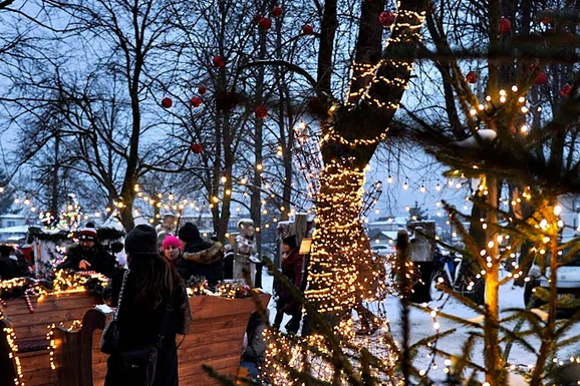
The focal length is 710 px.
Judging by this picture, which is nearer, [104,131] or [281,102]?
[281,102]

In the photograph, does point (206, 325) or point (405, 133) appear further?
point (206, 325)

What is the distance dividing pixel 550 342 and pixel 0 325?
6.57 metres

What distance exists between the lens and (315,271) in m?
9.60

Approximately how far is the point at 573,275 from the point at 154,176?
61.9ft

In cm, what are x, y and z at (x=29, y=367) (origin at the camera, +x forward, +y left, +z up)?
(727, 275, -184)

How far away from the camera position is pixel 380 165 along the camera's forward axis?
44.6 feet

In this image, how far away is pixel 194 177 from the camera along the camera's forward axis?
1130 inches

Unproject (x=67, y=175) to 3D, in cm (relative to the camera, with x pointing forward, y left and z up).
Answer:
(2990, 945, 71)

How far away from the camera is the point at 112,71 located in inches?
939

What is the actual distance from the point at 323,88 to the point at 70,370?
17.0 feet

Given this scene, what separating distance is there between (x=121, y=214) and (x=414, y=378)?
21.2 m

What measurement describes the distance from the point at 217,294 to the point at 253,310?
53 cm

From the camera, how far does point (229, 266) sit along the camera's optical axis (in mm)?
14692

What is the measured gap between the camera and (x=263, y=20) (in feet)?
27.4

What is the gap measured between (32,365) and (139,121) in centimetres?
1681

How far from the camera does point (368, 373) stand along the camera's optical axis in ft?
5.85

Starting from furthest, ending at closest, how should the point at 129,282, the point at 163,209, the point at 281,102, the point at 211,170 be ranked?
1. the point at 163,209
2. the point at 211,170
3. the point at 129,282
4. the point at 281,102

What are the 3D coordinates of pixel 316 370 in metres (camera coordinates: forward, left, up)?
(7.06, -0.27, -1.80)

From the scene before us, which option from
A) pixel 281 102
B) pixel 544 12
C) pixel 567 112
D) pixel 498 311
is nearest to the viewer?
pixel 567 112

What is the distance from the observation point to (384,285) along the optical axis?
11.9 metres

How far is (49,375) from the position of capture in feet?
24.0

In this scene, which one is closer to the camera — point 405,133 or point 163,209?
point 405,133
